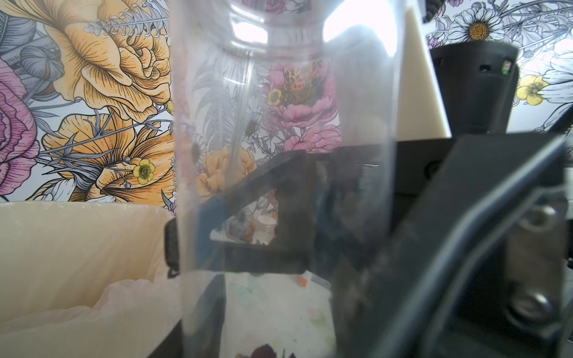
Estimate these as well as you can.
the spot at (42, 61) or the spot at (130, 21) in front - The spot at (42, 61)
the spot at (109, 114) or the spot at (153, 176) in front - The spot at (109, 114)
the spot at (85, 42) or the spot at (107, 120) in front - The spot at (85, 42)
